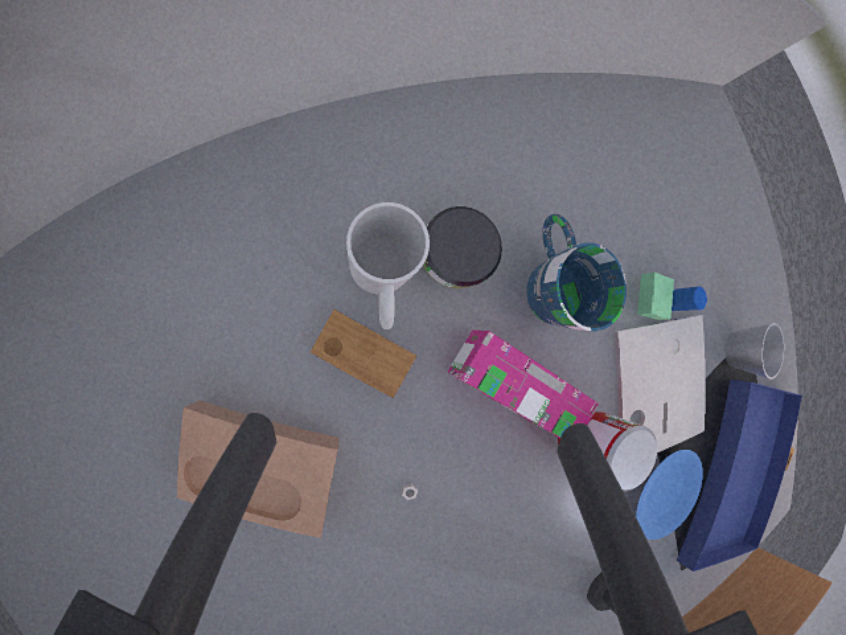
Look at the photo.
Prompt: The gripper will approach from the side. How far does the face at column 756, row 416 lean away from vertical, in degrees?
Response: 90 degrees

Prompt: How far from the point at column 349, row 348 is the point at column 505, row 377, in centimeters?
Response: 15.9 cm

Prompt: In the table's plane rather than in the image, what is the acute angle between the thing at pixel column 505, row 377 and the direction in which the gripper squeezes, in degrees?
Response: 30 degrees

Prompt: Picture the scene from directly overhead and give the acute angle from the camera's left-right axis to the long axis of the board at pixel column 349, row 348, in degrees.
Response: 29 degrees

